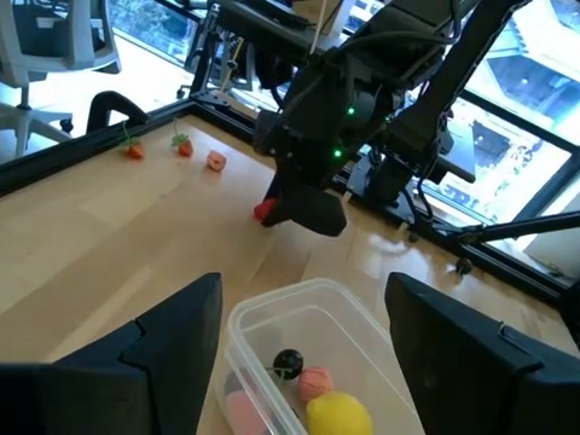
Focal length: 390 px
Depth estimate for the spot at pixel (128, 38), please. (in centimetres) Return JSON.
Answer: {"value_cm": 340.6}
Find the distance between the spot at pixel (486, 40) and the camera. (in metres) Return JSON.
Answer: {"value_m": 0.518}
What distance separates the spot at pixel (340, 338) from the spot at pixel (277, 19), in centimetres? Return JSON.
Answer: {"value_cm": 92.7}
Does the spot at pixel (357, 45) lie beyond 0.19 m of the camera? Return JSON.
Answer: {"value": true}
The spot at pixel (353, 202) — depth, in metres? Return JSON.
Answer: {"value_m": 0.689}
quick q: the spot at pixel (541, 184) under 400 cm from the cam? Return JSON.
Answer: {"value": true}
